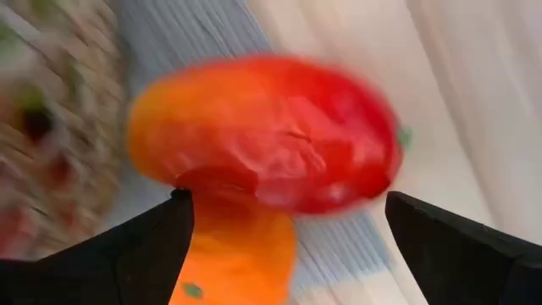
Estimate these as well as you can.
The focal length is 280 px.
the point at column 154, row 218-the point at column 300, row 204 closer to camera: The point at column 154, row 218
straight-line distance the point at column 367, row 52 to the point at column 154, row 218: 107 millimeters
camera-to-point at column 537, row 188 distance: 116 millimeters
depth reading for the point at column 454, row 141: 120 millimeters
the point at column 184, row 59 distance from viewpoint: 146 millimeters
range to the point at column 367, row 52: 119 millimeters
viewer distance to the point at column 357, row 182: 101 millimeters
